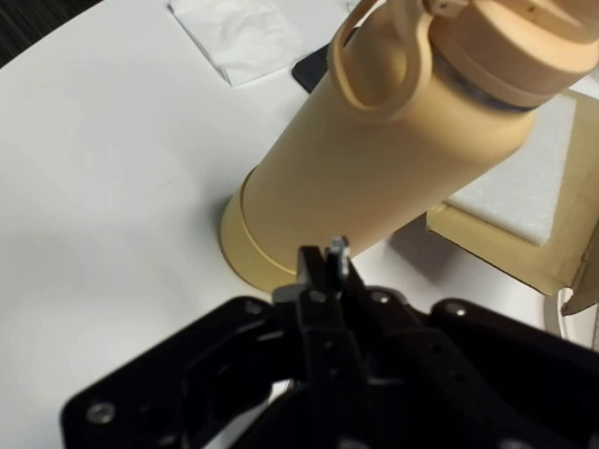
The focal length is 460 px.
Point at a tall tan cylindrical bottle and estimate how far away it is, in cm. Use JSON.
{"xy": [415, 116], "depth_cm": 17.9}
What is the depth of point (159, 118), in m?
0.376
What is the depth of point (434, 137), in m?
0.183
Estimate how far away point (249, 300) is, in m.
0.122
